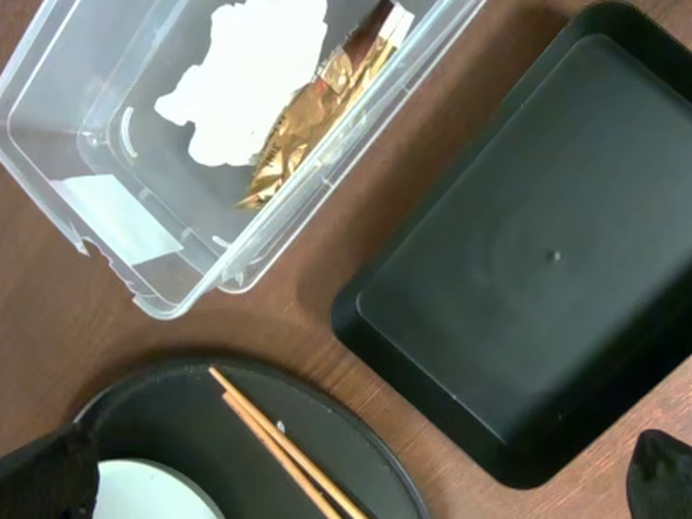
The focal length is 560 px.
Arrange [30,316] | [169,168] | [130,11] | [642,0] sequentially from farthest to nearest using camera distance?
[30,316] > [169,168] > [130,11] > [642,0]

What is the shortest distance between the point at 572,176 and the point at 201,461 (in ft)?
1.23

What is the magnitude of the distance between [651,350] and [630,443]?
0.236 ft

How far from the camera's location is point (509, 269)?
0.39m

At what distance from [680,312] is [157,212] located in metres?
0.38

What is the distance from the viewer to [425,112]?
389 mm

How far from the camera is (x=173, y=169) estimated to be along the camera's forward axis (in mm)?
443

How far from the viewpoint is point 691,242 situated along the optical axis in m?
0.36

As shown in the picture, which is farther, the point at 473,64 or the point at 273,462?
the point at 273,462

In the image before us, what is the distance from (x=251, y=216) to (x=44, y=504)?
358 millimetres

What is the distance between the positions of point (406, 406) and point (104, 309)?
27.0 centimetres

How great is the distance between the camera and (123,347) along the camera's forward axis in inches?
19.27

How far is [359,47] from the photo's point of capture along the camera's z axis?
1.173ft

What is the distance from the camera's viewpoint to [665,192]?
0.36m

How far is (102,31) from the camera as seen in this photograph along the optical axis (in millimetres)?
382

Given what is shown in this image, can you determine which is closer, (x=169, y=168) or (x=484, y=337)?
(x=484, y=337)

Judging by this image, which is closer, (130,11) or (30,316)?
(130,11)

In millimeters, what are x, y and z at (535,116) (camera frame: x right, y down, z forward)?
(127, -95, 368)

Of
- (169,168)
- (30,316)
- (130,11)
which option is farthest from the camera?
(30,316)

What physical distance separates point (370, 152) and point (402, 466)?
0.787 feet

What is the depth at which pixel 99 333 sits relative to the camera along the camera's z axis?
0.49m

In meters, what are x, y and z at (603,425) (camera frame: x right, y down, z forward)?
(0.170, 0.109, 0.366)

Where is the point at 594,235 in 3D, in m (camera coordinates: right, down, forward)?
(0.168, -0.016, 0.372)
